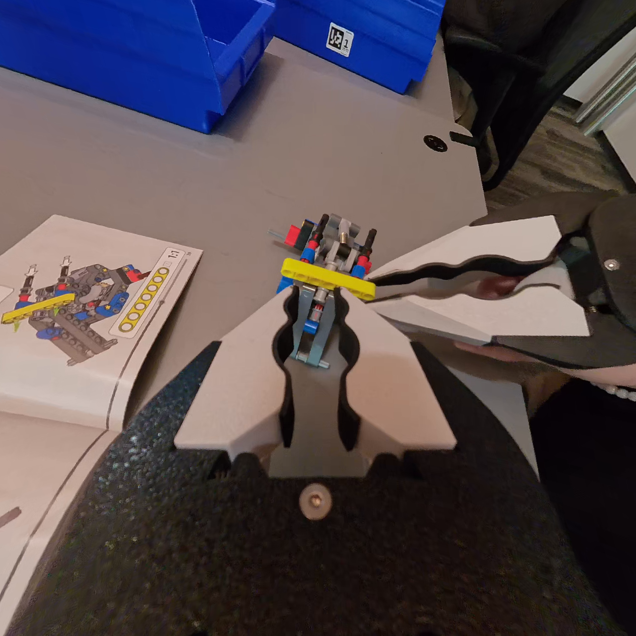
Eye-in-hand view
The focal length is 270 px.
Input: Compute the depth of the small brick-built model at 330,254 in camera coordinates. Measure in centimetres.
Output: 16.0 centimetres
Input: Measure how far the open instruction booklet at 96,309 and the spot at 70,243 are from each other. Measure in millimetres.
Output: 62 millimetres
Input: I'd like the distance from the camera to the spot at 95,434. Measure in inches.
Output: 5.5 inches
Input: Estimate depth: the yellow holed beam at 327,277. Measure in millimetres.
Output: 146 millimetres
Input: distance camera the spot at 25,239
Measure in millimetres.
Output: 174 millimetres
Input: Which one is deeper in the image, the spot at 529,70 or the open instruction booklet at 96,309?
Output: the spot at 529,70
